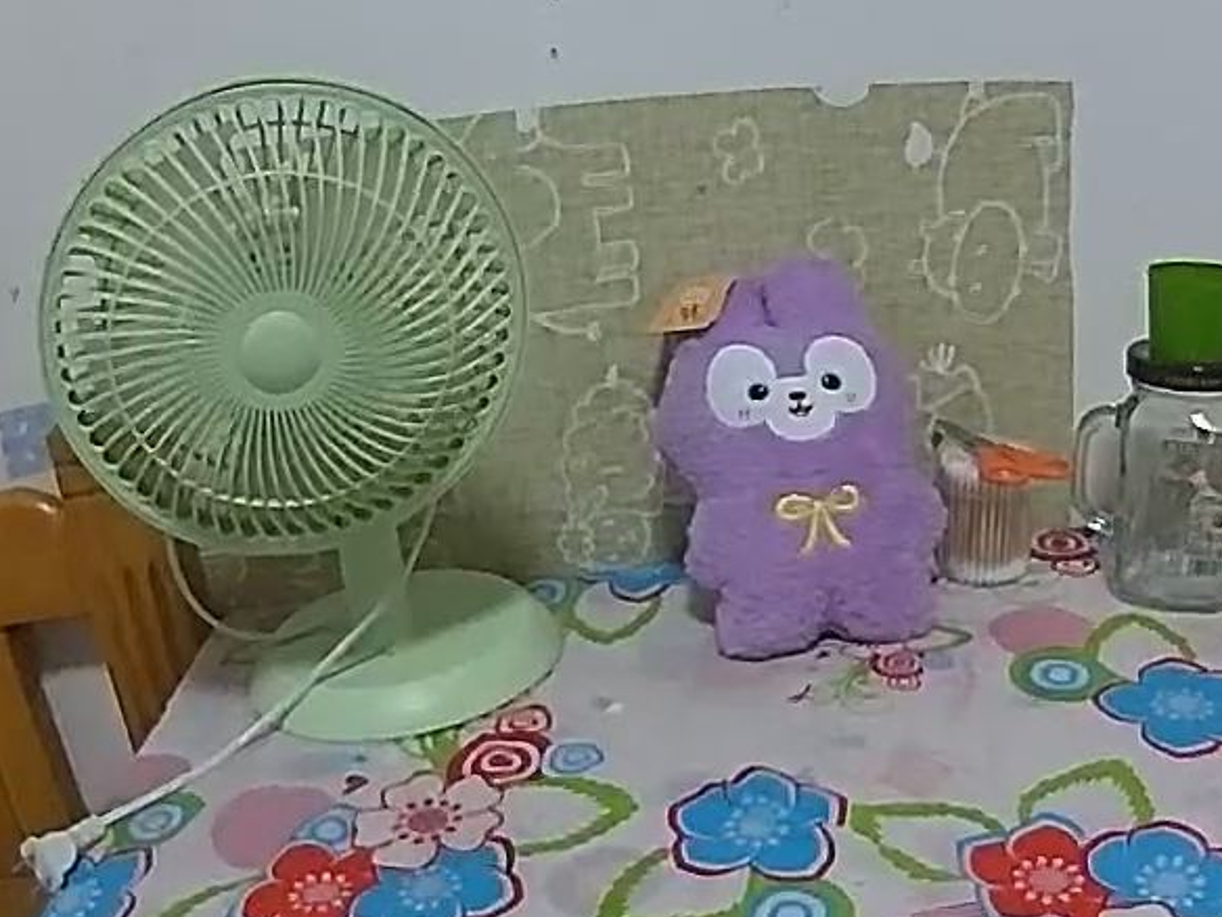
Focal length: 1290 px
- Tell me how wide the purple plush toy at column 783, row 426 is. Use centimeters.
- 12 centimeters
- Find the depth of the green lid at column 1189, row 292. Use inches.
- 25 inches
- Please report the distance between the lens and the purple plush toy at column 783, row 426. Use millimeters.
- 669 millimeters
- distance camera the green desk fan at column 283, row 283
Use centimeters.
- 50 centimeters
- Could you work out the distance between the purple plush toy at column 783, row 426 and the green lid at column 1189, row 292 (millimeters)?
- 226 millimeters
